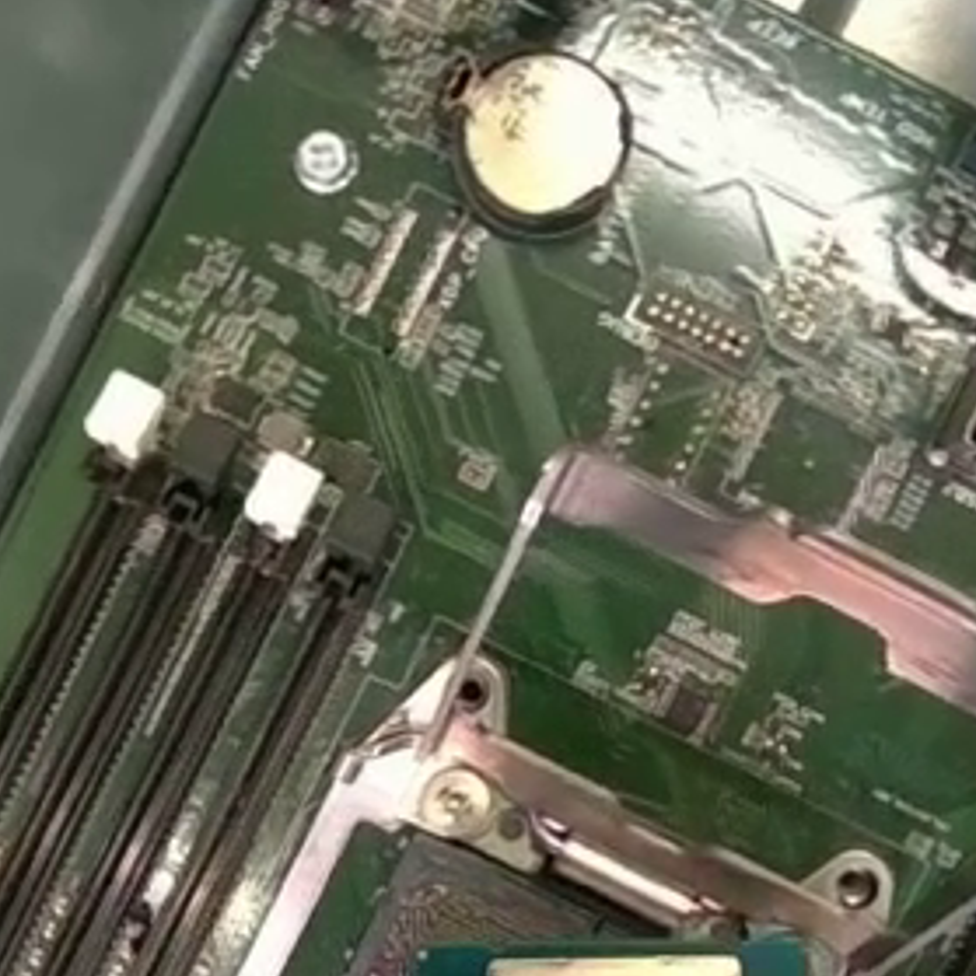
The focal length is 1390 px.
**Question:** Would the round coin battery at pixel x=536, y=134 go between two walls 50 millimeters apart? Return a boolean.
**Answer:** true

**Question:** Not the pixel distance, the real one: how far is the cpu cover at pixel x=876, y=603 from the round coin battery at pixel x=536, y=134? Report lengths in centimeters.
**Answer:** The distance is about 7.2 centimeters.

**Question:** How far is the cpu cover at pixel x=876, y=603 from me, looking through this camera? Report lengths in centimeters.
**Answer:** It's about 17.8 centimeters away.

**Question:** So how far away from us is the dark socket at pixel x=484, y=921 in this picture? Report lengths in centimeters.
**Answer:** That's 17.5 centimeters.

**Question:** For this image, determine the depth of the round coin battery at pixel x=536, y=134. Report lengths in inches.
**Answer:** Roughly 6.7 inches from the viewpoint.

